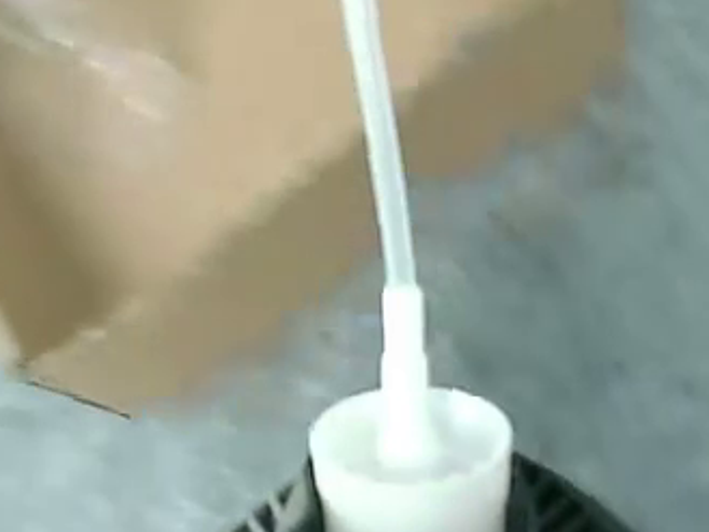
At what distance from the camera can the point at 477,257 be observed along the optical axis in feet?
0.803

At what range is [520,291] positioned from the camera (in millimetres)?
236

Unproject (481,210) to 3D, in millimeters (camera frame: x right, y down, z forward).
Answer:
(32, -14, 249)

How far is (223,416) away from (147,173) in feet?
0.290

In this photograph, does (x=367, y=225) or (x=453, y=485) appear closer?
(x=453, y=485)

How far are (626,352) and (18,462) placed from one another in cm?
17.9

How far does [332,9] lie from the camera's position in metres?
0.305

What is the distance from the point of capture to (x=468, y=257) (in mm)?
246

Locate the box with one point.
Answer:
(218,212)

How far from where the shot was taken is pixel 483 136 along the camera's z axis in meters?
0.247

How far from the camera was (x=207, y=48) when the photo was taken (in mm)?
318

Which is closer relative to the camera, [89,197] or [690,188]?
[690,188]

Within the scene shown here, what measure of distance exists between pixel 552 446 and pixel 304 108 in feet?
0.427

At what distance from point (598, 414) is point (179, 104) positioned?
16.9cm

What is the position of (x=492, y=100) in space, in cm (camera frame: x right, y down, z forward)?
(3.3, -4.0, 23.7)

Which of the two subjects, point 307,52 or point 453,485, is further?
point 307,52

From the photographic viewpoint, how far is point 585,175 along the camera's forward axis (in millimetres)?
241

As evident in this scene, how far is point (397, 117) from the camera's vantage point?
229 mm
